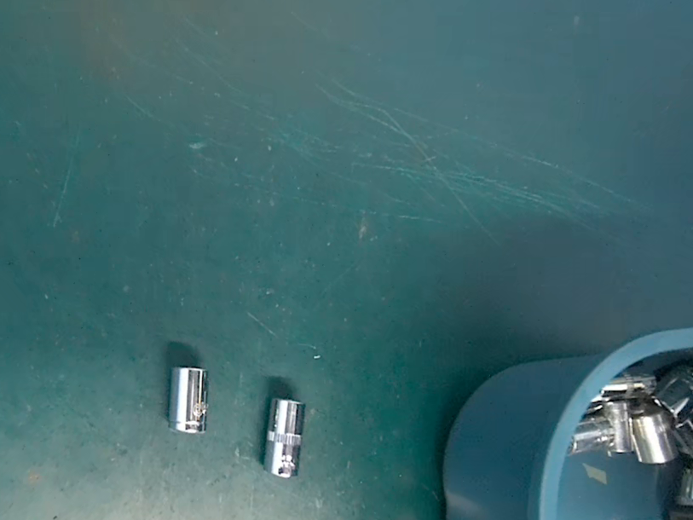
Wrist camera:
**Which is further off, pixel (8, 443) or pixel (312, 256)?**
pixel (312, 256)

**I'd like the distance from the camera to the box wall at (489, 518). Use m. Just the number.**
0.203

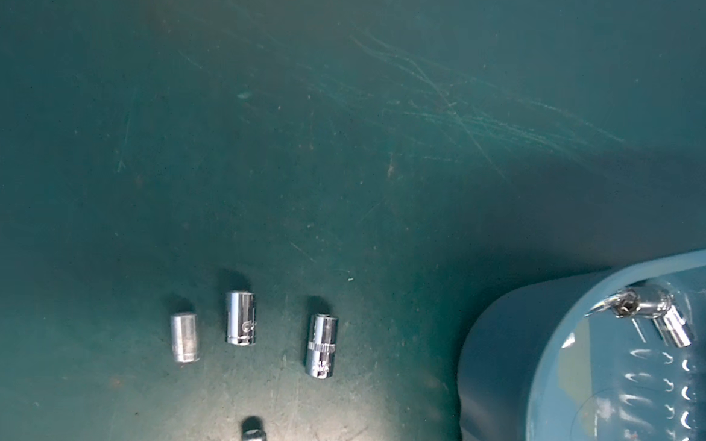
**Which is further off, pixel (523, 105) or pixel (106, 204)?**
pixel (523, 105)

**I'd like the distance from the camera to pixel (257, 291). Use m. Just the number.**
0.170

